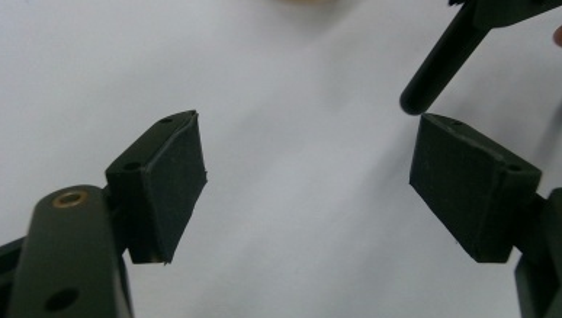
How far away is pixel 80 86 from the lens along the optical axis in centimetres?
22.5

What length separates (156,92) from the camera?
23.2cm

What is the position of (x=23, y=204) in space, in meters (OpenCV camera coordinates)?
(-0.153, 0.027, 0.191)

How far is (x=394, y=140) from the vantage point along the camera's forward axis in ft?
0.808

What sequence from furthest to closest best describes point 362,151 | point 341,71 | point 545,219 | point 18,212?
point 341,71
point 362,151
point 18,212
point 545,219

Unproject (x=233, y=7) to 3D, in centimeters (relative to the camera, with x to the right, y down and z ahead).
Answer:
(-4.1, -13.0, 27.3)

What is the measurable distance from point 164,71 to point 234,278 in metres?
0.158

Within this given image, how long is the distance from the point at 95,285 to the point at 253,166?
0.560 feet

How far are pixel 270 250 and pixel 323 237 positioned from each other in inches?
1.41

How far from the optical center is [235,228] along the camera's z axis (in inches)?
7.97

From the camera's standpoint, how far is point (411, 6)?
310 millimetres

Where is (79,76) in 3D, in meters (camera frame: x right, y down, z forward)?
(-0.144, -0.059, 0.228)

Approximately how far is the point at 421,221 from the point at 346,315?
87 mm

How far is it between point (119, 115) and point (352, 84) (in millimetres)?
178

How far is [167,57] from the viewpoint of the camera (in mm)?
245

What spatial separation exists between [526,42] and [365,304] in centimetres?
32.0

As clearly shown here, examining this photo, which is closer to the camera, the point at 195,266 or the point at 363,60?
the point at 195,266

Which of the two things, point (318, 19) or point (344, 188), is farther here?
point (318, 19)

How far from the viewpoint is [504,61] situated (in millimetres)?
304

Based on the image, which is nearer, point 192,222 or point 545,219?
point 545,219

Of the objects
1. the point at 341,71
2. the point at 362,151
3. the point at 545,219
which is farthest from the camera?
the point at 341,71

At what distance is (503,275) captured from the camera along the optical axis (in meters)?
0.218

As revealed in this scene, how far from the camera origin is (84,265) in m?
0.055
